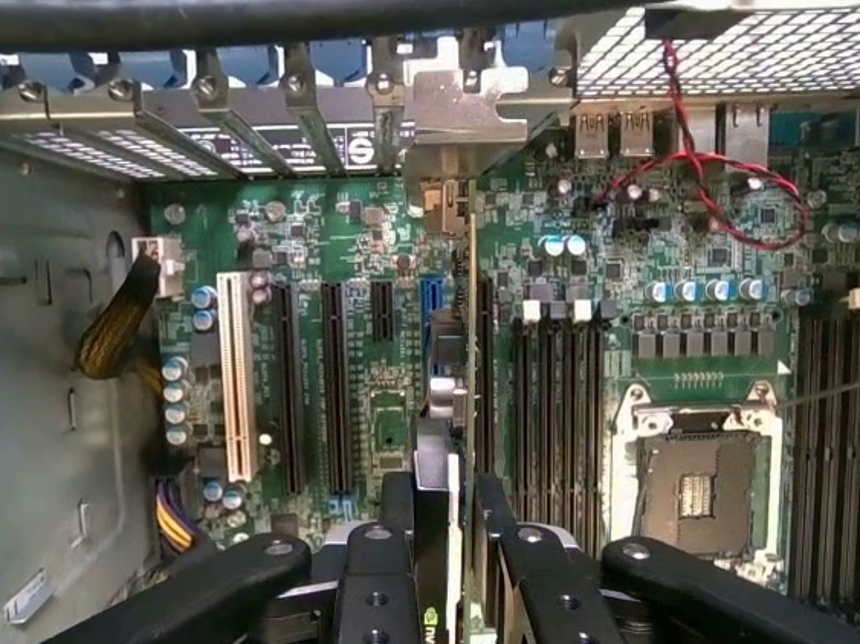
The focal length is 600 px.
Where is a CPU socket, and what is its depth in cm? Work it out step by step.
Location: (694, 490)
Edges: (607, 475), (781, 475)
Span in pixels = 781 - 607 = 174 px
Real span ≈ 7.8 cm
Depth = focal length × real span / span in pixels = 600 × 7.8 / 174 = 26.9 cm
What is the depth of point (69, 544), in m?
0.20
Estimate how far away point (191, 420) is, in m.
0.26
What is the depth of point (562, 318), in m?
0.24
